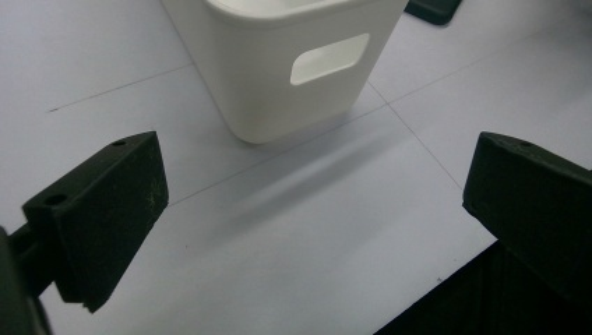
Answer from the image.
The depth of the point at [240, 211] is 16.8 centimeters.
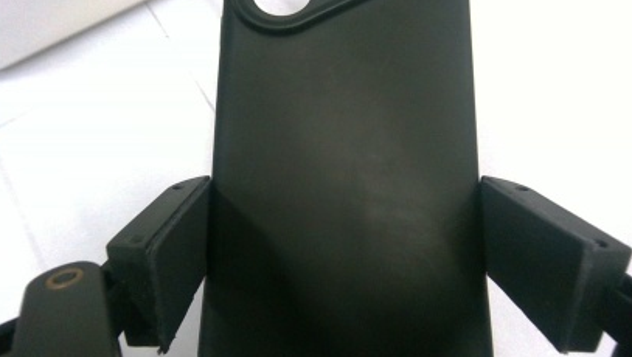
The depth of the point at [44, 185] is 14.3 centimeters.
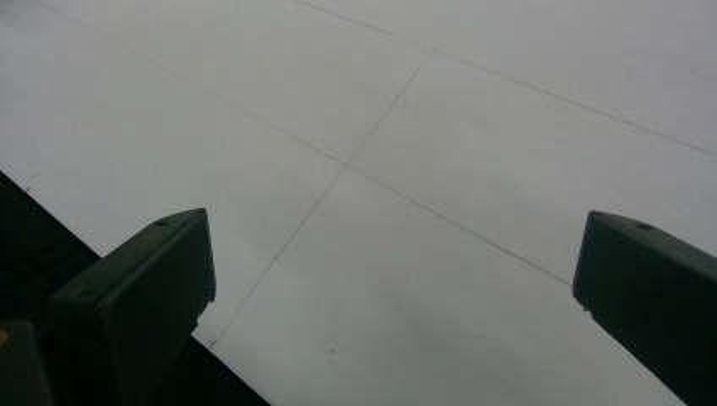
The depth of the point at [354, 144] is 20.1 centimeters.
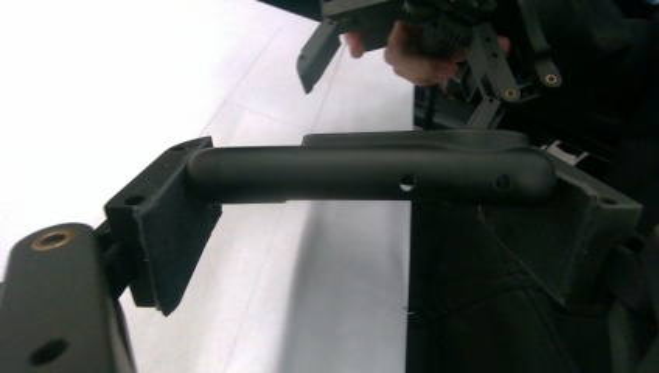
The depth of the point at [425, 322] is 24.5 centimeters.
